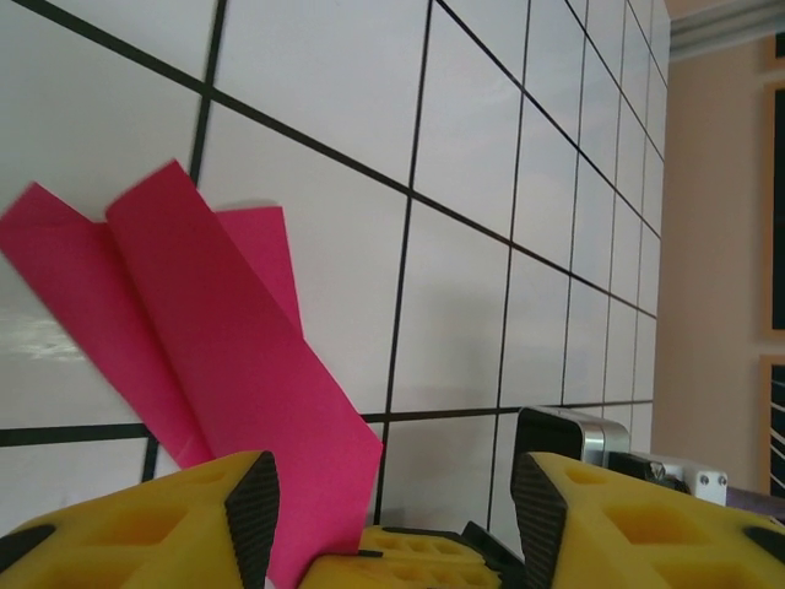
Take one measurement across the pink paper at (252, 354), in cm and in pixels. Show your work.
True size ≈ 12.9 cm
Edge pixels: (166, 166), (343, 551)
Size in the image = √((343 − 166)² + (551 − 166)²) = 424 px
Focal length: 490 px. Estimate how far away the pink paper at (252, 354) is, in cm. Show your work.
Distance from the camera = focal length × true size / size in the image = 490 × 12.9 / 424 = 14.9 cm
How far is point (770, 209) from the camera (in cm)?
58.7
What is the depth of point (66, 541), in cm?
6.1
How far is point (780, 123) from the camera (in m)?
0.597
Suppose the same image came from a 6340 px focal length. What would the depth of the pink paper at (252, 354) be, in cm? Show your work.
Distance from the camera = focal length × true size / size in the image = 6340 × 12.9 / 424 = 192.9 cm
